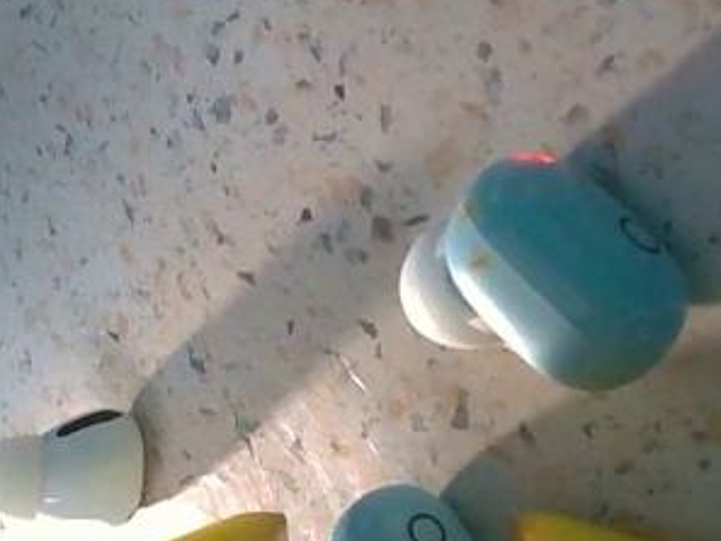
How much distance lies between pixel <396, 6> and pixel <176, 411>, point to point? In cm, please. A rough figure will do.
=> Approx. 7 centimeters.
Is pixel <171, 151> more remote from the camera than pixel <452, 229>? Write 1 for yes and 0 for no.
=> 1
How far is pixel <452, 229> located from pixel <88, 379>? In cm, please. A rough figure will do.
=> Approx. 9 centimeters.
